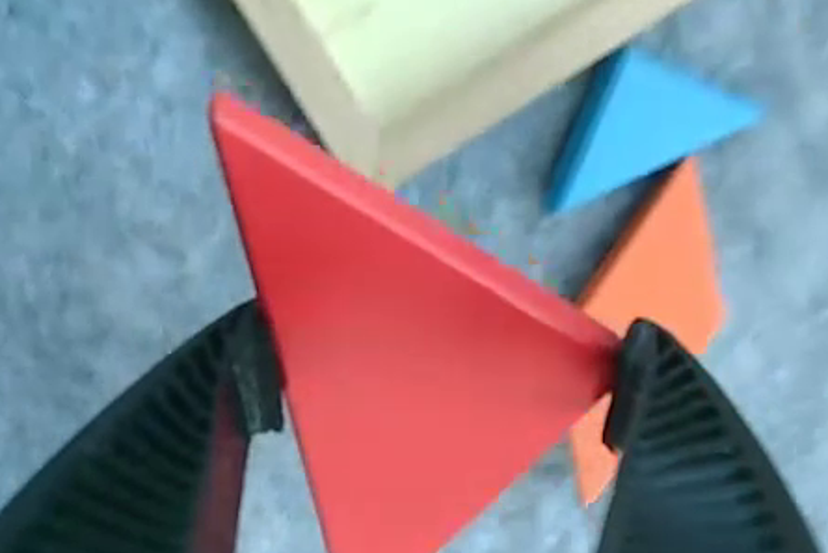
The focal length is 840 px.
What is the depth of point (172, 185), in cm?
16.3
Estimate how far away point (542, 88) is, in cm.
16.2
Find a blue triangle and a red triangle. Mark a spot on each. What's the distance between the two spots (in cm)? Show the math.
Blue triangle: at (650, 114), depth ≈ 16.6 cm
Red triangle: at (438, 369), depth ≈ 11.8 cm
Gap in the image plane ≈ 6.0 cm
Depth gap = 16.6 - 11.8 = 4.8 cm
Distance = sqrt(gap in the image plane^2 + depth gap^2) = sqrt(6.0^2 + 4.8^2) = 7.7 cm
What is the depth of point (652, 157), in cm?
16.7
